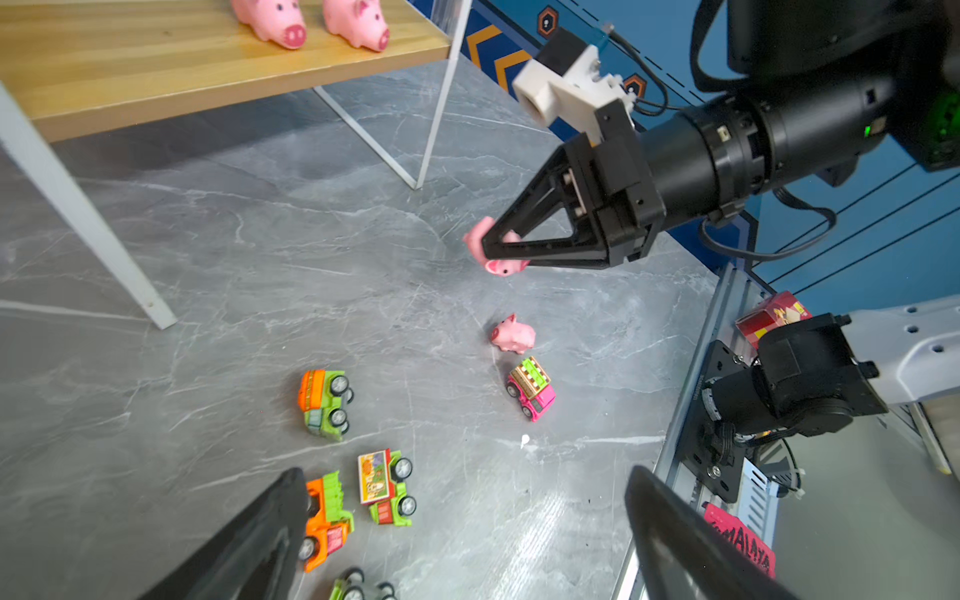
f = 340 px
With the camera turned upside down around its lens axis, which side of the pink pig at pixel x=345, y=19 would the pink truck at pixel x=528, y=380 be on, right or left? left
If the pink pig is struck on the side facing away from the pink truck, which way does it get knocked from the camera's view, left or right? right
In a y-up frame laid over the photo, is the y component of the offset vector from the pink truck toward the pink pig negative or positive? positive
